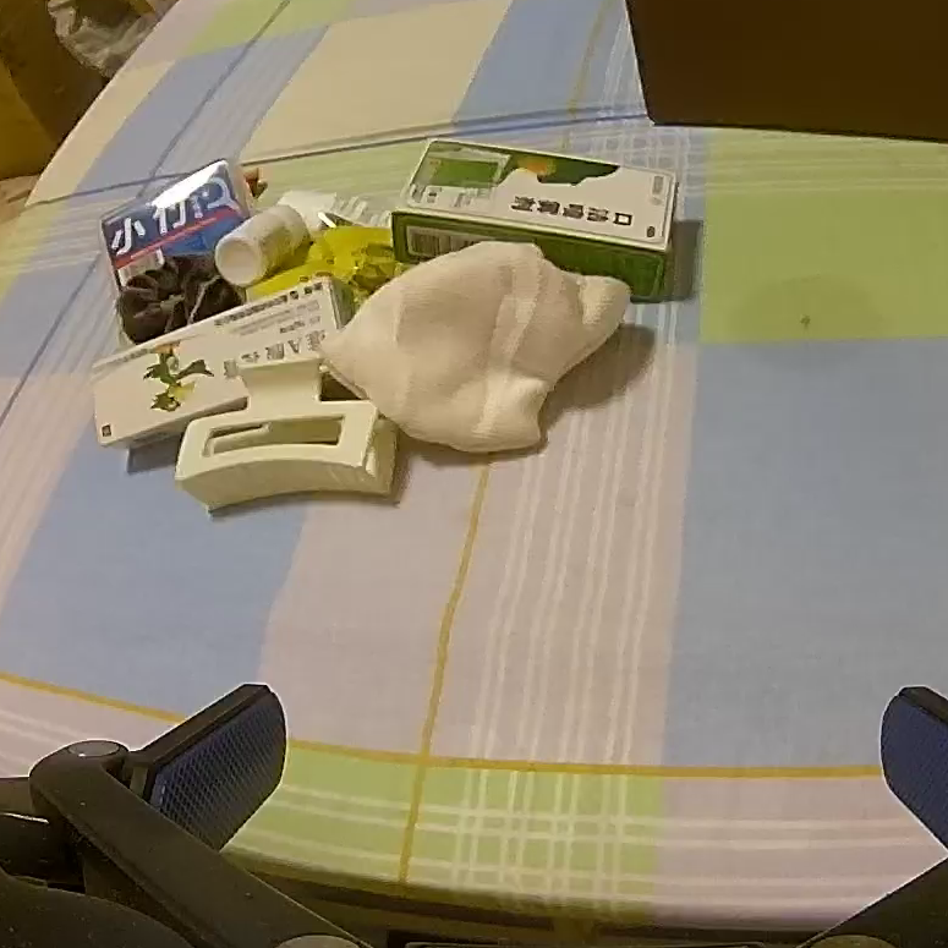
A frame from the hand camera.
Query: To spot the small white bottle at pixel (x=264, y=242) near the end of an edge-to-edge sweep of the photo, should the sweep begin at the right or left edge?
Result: Right
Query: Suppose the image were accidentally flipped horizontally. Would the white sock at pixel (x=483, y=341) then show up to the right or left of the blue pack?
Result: Left
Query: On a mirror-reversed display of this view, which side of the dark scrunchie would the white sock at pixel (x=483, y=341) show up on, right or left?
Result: Left
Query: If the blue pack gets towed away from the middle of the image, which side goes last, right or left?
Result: Right
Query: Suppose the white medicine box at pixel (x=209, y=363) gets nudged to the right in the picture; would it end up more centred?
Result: Yes
